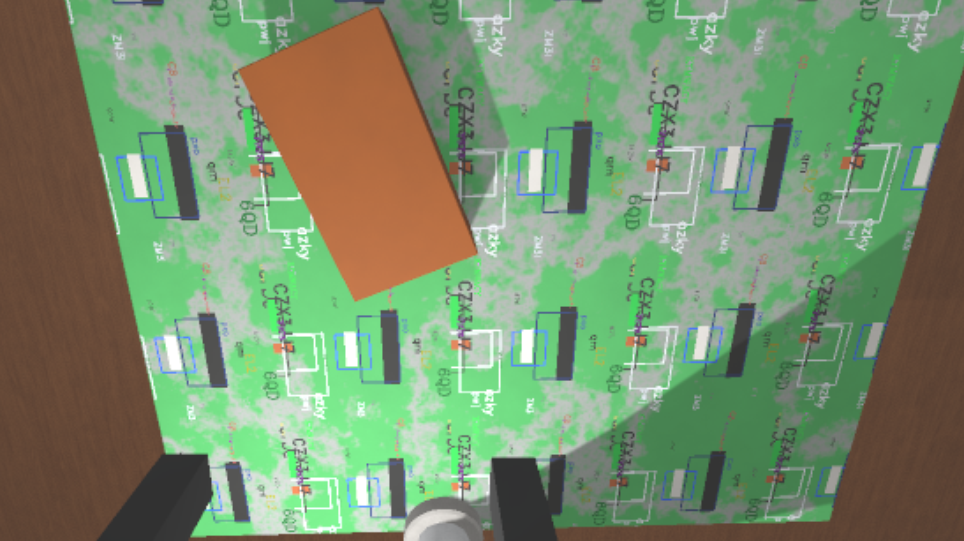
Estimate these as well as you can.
Prompt: Looking at this wrist-camera photo, should the end effector go up or down to be pointed right at the box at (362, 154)? Reply in plain English.
Response: Shift up.

Prompt: Please find the distance between point (411, 407) and the gripper's fingertips. In mm, please. No need to be exact. Reply in plain English.
Response: Around 431 millimetres to point (411, 407).

Prompt: how much do we shift the wrist sideways to center the fingers on point (534, 296)
In mm, please. No need to be exact. Reply in plain English.
Response: 116 millimetres to the right.

Prompt: How far forward is the box, measured from the fingertips along where the gripper points? In mm, please. No need to be exact. Reply in plain English.
Response: 275 millimetres more.

